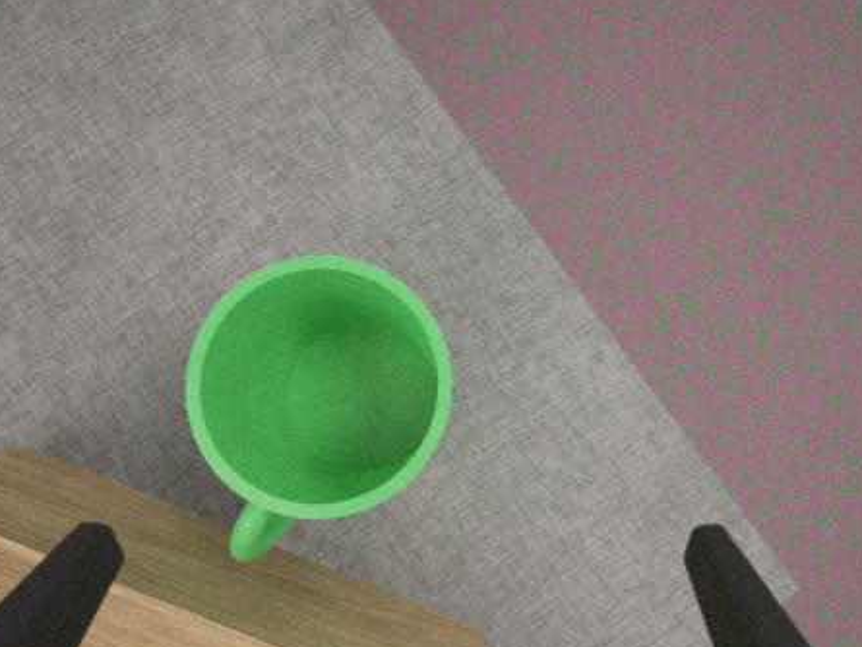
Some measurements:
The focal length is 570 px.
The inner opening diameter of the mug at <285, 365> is 3.3 inches.
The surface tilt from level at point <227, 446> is 89 degrees.
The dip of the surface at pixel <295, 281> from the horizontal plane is 89 degrees.
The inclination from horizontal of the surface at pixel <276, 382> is 89 degrees.
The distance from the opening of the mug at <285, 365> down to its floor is 4.3 inches.
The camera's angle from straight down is 10 degrees.
